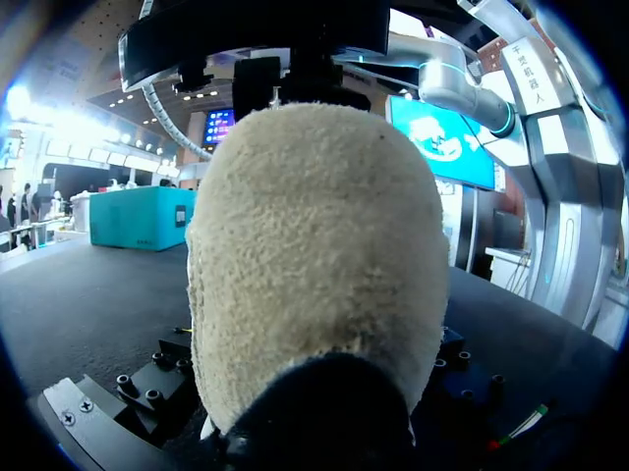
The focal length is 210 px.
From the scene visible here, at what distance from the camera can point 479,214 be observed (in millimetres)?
1519

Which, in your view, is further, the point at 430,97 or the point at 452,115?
the point at 452,115

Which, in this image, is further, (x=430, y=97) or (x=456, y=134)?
(x=456, y=134)

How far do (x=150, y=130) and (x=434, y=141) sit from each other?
6150 mm

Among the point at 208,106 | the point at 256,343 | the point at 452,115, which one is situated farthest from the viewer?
the point at 208,106

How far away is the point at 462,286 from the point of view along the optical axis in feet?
0.87

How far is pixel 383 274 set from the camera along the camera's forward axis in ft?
0.18

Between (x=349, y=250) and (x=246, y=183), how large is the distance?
0.04 meters

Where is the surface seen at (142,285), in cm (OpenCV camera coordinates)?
(-21.6, 5.7, 19.5)

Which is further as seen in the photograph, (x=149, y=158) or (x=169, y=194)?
(x=149, y=158)

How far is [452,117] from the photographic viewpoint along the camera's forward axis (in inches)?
48.92

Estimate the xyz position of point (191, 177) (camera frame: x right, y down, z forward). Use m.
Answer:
(-2.827, -1.473, 4.091)

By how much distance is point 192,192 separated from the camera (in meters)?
0.50

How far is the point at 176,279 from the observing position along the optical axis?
23.6 centimetres

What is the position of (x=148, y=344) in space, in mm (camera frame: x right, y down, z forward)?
(-120, 77, 102)

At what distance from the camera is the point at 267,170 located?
0.189 ft

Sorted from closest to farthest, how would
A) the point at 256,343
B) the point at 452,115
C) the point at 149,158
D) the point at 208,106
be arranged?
the point at 256,343 → the point at 452,115 → the point at 149,158 → the point at 208,106

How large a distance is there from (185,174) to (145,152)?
4.966ft

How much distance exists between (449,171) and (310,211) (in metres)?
1.76

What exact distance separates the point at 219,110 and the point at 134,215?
18.992 feet

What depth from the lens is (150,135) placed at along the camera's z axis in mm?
3714

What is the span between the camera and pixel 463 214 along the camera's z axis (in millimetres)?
1624

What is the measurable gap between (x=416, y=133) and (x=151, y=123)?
19.556 ft
